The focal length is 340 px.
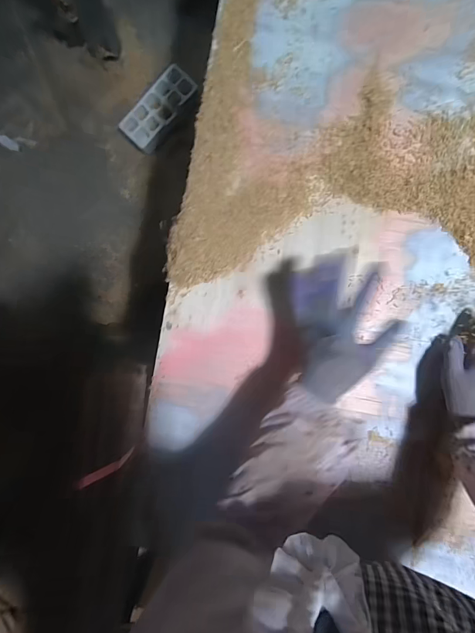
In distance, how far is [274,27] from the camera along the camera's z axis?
1.653 feet

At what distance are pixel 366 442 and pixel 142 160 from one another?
1.169 m

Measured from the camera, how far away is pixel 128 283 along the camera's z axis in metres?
1.306

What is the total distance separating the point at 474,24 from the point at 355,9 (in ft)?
0.571

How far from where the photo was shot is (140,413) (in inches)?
19.05

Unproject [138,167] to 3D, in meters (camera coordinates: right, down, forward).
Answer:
(-0.360, -0.541, 1.234)

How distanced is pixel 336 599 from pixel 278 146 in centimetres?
52.4

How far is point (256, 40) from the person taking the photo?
19.86 inches

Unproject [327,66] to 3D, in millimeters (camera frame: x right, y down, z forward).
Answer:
(134, -371, 506)

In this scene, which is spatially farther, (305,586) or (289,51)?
(289,51)

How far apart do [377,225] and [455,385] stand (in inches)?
9.67

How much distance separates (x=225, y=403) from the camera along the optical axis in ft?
1.677

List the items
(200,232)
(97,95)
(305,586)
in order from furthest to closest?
1. (97,95)
2. (200,232)
3. (305,586)

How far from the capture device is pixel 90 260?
1293 mm

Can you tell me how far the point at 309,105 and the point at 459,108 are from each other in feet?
0.708

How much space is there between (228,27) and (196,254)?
34.1 cm

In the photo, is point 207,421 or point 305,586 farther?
point 207,421

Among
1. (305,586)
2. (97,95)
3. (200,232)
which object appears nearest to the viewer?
(305,586)

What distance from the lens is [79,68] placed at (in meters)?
1.190

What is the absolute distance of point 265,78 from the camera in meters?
0.505

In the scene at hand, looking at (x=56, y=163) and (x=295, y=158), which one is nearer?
(x=295, y=158)

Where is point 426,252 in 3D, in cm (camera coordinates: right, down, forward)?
(27.9, -9.4, 50.2)

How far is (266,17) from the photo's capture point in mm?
504
